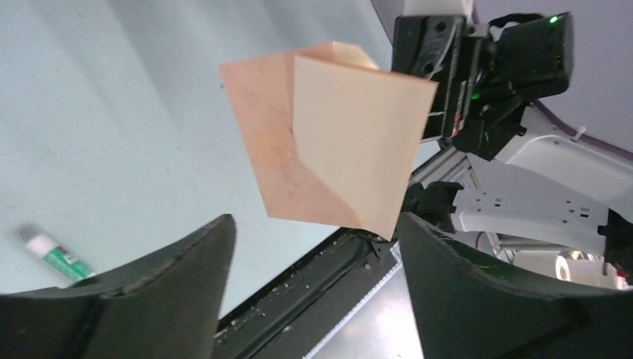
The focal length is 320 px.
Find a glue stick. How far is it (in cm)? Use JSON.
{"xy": [42, 244], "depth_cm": 35.6}
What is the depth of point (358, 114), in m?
0.232
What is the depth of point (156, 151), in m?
0.448
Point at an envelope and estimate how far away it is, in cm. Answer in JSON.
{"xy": [331, 112], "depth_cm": 24.0}
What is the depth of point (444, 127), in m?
0.288
